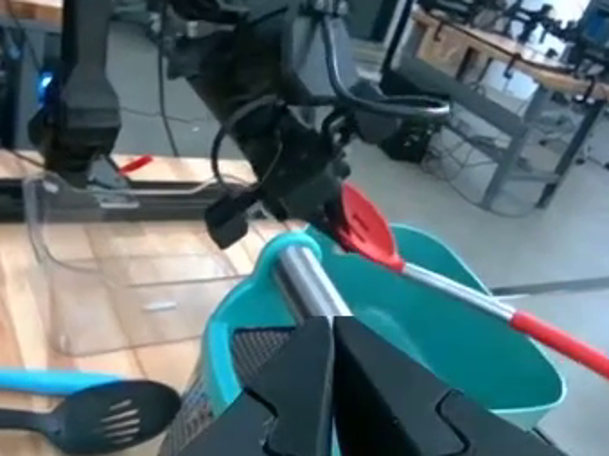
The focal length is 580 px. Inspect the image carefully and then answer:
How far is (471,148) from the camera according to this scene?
13.339 ft

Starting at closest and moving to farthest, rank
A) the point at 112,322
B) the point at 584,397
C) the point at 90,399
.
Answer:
the point at 90,399, the point at 112,322, the point at 584,397

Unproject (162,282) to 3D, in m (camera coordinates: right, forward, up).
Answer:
(-0.161, 0.658, -0.062)

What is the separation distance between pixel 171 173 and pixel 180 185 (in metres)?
0.05

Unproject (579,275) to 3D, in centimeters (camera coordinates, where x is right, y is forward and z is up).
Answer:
(145.3, 312.8, -25.3)

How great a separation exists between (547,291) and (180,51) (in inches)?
108.21

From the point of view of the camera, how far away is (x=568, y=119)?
383.5 cm

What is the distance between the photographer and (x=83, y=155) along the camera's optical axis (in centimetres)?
67.6

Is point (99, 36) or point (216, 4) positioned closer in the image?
point (216, 4)

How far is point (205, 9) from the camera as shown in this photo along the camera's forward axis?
42.1 cm

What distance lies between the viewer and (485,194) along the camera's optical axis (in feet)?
11.61

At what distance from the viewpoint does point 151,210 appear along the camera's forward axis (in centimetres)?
76.0

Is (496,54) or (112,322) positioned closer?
(112,322)

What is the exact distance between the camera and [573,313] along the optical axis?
275.7 centimetres

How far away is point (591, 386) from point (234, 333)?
2.37 metres

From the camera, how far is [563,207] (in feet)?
13.12

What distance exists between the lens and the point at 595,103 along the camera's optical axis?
11.652 feet

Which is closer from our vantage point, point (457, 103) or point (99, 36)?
point (99, 36)

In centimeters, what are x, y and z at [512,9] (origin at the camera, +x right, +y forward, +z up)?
(139.3, 399.4, 146.1)

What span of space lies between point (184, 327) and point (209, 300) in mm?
58

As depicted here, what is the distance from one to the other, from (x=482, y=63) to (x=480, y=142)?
613mm

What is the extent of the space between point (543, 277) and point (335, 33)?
2864 mm

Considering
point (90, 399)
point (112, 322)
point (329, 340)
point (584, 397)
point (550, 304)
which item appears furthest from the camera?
point (550, 304)
